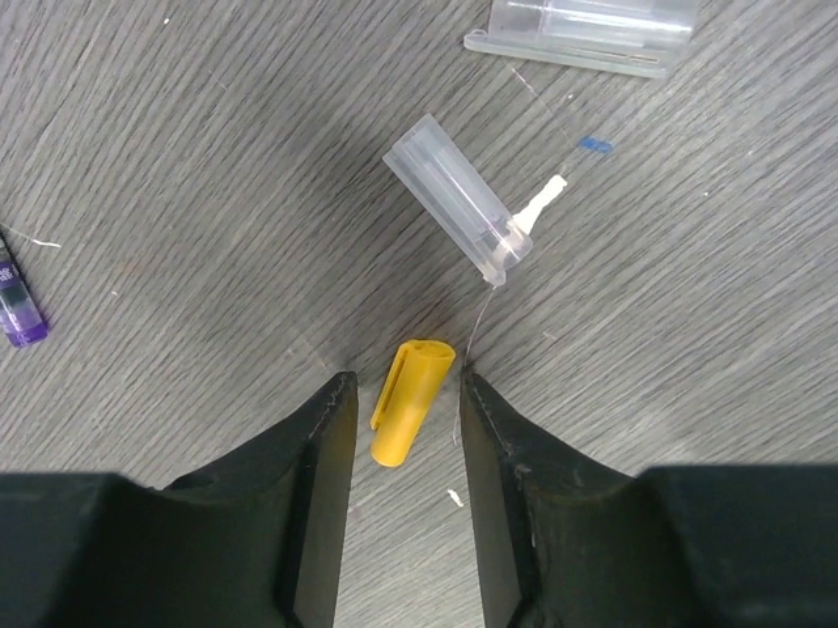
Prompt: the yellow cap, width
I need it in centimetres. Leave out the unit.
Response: 1.4

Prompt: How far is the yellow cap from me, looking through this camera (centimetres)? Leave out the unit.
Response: 13.7

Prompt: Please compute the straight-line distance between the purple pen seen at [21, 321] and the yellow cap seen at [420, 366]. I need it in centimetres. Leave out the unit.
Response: 11.6

